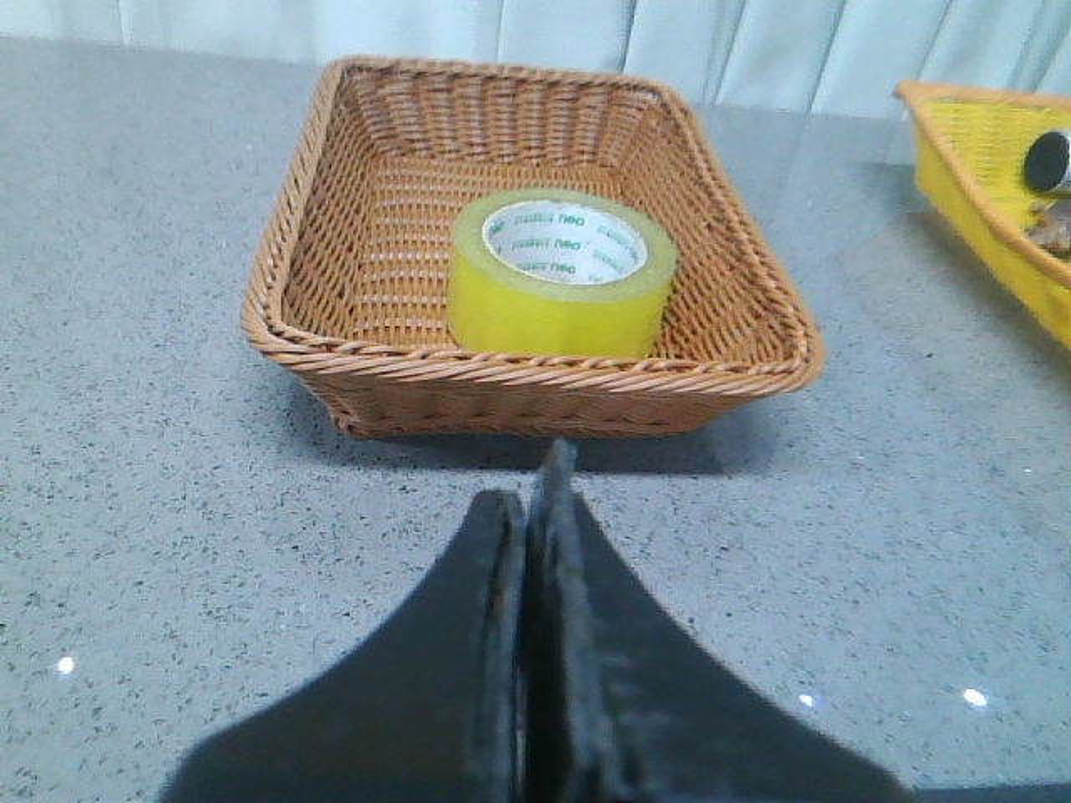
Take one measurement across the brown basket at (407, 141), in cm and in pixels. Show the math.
Physical span ≈ 24.3 cm
Edge pixels: (261, 246), (765, 246)
Apparent span = 765 - 261 = 504 px
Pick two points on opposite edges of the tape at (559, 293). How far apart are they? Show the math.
Physical span ≈ 10.2 cm
Edge pixels: (452, 265), (671, 280)
Apparent span = sqrt((671 - 452)^2 + (280 - 265)^2) = 220 px
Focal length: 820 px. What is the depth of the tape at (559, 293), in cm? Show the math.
Distance from the camera = focal length * physical span / apparent span = 820 * 10.2 / 220 = 38.0 cm
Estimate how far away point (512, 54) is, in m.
0.738
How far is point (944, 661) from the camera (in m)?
0.311
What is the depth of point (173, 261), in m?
0.458
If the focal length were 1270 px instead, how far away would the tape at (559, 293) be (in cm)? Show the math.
Distance from the camera = focal length * physical span / apparent span = 1270 * 10.2 / 220 = 58.9 cm
